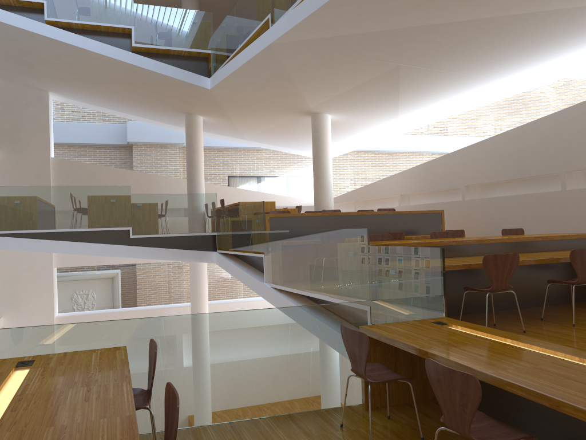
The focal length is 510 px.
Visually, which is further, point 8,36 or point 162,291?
point 162,291

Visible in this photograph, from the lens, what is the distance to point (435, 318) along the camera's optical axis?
3949 mm

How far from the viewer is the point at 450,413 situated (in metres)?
2.32

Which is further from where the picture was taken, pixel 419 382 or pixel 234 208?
pixel 234 208

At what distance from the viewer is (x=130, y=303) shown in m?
13.8

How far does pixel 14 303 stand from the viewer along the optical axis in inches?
494

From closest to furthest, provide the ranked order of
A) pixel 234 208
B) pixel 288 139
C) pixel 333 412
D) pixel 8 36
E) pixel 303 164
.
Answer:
1. pixel 333 412
2. pixel 234 208
3. pixel 8 36
4. pixel 288 139
5. pixel 303 164

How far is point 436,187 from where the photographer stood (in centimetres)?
1012

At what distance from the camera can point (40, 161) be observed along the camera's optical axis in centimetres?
1284

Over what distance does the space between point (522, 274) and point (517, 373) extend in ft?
11.4

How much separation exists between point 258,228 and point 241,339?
4293mm

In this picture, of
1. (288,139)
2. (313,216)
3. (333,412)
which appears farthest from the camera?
(288,139)

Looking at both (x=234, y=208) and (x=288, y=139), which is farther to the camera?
(x=288, y=139)

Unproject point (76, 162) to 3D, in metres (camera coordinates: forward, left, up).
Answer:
(13.24, 5.64, 1.49)

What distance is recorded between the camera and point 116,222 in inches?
367

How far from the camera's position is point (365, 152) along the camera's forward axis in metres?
13.1

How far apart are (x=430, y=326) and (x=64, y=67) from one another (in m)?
9.85

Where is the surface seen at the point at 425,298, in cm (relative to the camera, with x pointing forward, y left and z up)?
(397, -104, -61)

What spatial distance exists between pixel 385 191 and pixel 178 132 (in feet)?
20.3

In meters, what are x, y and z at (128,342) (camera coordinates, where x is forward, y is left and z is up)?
(3.38, 1.10, -0.81)

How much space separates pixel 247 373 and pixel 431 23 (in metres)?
4.80

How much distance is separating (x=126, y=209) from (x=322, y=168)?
416cm

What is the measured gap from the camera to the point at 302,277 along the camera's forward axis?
6408 millimetres
